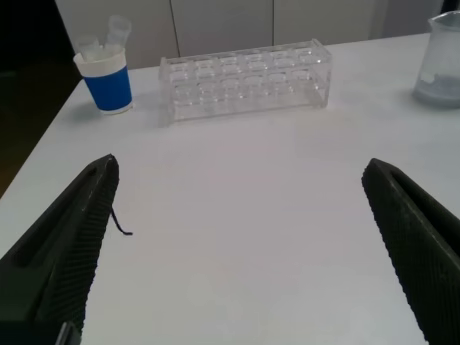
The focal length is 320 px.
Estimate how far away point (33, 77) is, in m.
2.905
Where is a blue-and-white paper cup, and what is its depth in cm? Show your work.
Position in the image: (103, 73)
Opposite edges: (100, 60), (108, 113)
Size in pixels = sqrt((108 - 100)^2 + (113 - 60)^2) = 54 px
Real size: about 8.4 cm
Distance = focal length * real size / size in pixels = 320 * 8.4 / 54 = 49.8 cm
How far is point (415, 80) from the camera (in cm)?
50.1
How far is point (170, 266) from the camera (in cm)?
29.4
